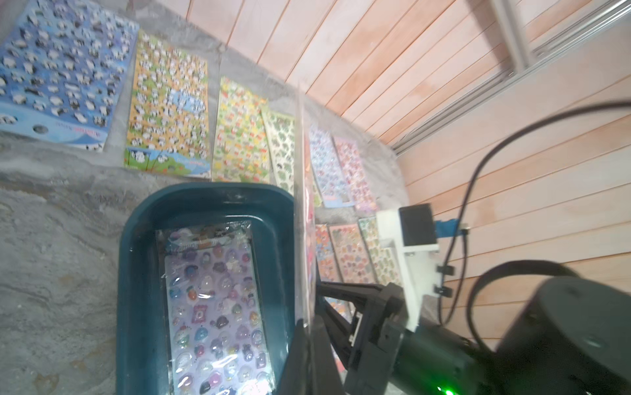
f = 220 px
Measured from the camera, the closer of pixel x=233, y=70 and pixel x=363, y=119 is pixel x=233, y=70.
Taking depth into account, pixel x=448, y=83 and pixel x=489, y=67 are 96 mm apart.
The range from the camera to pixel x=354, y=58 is 507 mm.
